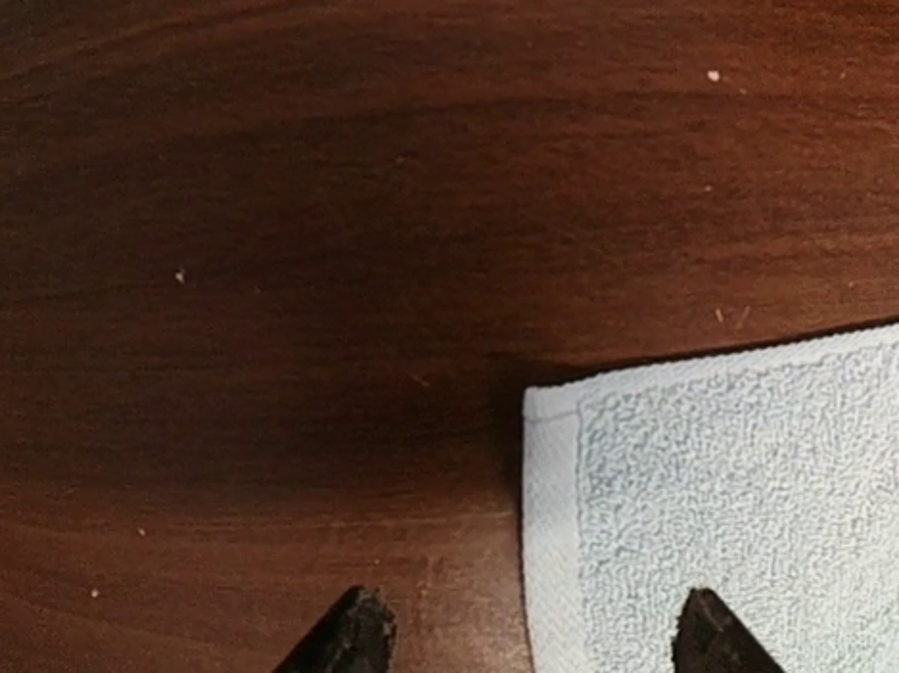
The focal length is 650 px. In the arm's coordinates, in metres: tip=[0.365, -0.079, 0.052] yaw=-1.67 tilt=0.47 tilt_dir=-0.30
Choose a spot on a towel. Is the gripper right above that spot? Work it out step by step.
Towel: at (896, 495)
Spot straight below the gripper: (507, 534)
Offset right in the picture ≈ 0.103 m
Offset up in the picture ≈ 0.001 m
Picture right, in the arm's axes = (cos(yaw), sin(yaw)) = (cos(-1.67), sin(-1.67)) = (-0.099, -0.995)
Picture up, in the arm's axes = (-sin(yaw), cos(yaw)) = (0.995, -0.099)
Move = offset right × picture right + offset up × picture up = 0.103 × (-0.099, -0.995) + 0.001 × (0.995, -0.099) = (-0.009, -0.103) m
New position = tip + move = (0.365, -0.079) + (-0.009, -0.103) = (0.356, -0.182) m
Distance to move = √((-0.009)² + (-0.103)²) = 0.103 m
Lined up (within 0.02 m)? 0.103 ≥ 0.02, so no
